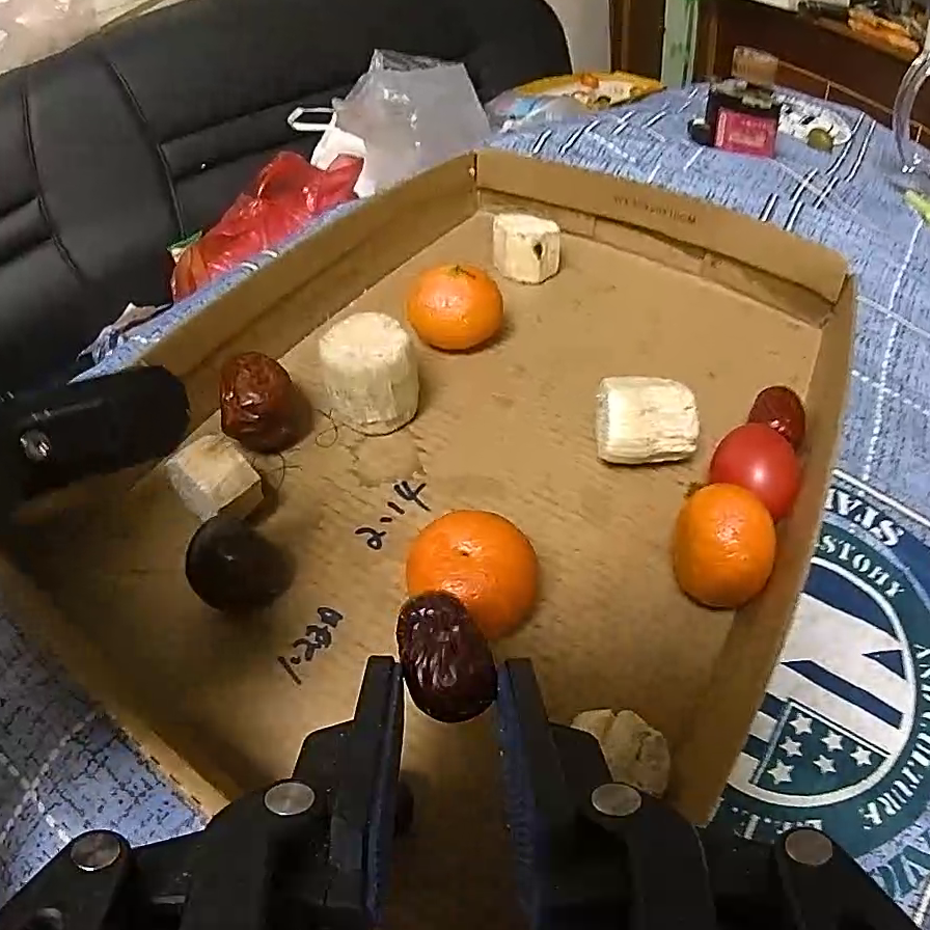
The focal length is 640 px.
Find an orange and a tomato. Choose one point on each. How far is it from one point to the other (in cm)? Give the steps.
Orange: at (470, 554), depth ≈ 15.5 cm
Tomato: at (753, 456), depth ≈ 17.5 cm
Difference in the image plane ≈ 9.1 cm
Depth difference = 17.5 - 15.5 = 2.0 cm
Total distance = √(difference in the image plane² + depth difference²) = √(9.1² + 2.0²) = 9.3 cm
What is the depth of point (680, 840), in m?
0.067
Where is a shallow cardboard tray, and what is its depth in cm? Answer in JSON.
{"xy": [672, 288], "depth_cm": 27.3}
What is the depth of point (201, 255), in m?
0.642
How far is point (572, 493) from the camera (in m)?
0.199
